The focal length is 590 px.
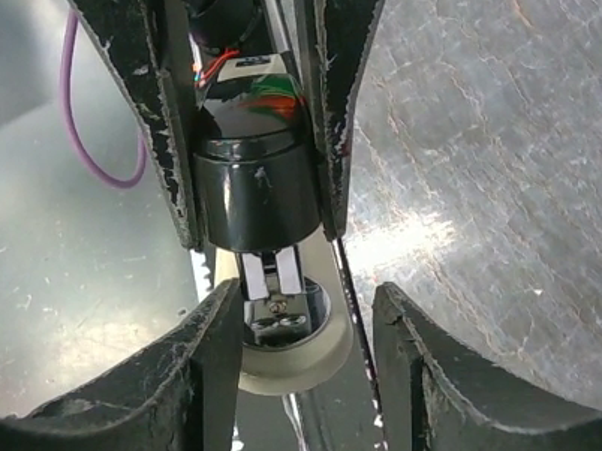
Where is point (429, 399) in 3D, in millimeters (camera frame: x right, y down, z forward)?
(17, 23, 77)

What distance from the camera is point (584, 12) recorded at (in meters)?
0.418

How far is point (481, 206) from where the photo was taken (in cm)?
41.9

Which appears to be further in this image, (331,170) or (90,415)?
(331,170)

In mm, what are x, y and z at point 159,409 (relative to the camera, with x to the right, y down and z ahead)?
(-18, 23, 74)

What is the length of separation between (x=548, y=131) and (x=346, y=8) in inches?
13.75

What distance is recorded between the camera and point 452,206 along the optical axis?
0.427 metres

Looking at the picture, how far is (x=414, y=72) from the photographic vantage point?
46.2 centimetres

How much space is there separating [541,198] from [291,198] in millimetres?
325

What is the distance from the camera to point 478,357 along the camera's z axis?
0.306 ft

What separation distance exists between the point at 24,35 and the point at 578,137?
58.2 cm

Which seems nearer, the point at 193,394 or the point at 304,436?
the point at 193,394

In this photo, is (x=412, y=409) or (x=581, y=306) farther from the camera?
(x=581, y=306)

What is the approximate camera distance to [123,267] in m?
0.530

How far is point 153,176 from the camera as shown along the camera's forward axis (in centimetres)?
54.0

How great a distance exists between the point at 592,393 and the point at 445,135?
0.204 m

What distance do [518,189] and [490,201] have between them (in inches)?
0.83

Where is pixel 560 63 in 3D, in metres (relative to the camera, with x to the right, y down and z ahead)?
(0.188, -0.117, 0.417)

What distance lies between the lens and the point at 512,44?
435mm

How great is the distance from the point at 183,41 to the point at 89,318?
1.488 ft

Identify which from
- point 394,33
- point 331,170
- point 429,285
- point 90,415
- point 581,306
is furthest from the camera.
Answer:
point 394,33

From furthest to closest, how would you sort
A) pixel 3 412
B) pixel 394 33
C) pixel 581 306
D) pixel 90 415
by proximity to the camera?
pixel 3 412 → pixel 394 33 → pixel 581 306 → pixel 90 415

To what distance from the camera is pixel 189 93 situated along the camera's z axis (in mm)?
131
